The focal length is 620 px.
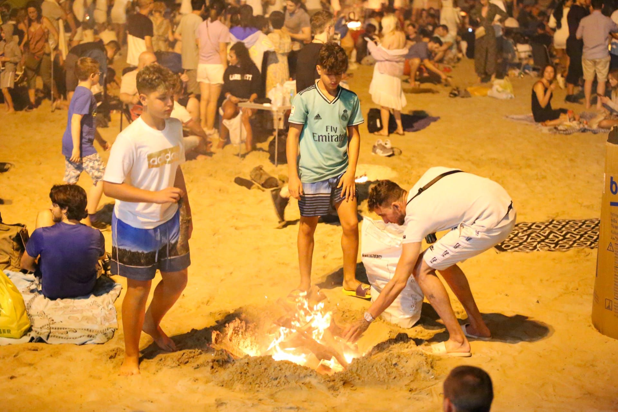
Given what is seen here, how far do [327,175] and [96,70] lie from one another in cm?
298

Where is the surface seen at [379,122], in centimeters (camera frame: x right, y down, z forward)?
(120, -144, 1066)

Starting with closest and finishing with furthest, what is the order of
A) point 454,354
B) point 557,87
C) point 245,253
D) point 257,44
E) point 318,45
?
point 454,354, point 245,253, point 318,45, point 257,44, point 557,87

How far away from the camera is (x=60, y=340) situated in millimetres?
4641

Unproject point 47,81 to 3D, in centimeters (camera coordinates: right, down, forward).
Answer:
(-512, -243, 1213)

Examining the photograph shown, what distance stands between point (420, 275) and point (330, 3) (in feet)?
43.7

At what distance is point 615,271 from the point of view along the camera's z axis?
453cm

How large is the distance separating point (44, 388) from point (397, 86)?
7764 millimetres

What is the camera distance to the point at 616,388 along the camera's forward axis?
3.93 meters

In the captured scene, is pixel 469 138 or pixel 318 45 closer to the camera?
pixel 318 45

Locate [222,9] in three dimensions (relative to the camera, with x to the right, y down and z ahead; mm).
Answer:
(-1399, -3185, 10039)

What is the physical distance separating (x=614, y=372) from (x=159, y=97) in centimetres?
344

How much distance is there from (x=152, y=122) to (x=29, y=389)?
6.06 feet

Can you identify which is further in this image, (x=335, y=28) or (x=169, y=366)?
(x=335, y=28)

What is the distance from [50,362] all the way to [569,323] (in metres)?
3.88

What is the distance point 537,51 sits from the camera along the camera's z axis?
1598cm

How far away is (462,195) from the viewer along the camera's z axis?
4129 mm

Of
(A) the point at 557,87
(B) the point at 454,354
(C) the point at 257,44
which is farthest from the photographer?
(A) the point at 557,87

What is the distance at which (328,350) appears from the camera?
4523 millimetres

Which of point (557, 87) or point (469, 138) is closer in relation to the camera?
point (469, 138)

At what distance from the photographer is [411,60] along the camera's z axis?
14.9 m

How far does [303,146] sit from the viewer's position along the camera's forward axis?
5098 mm

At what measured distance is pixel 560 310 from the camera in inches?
202
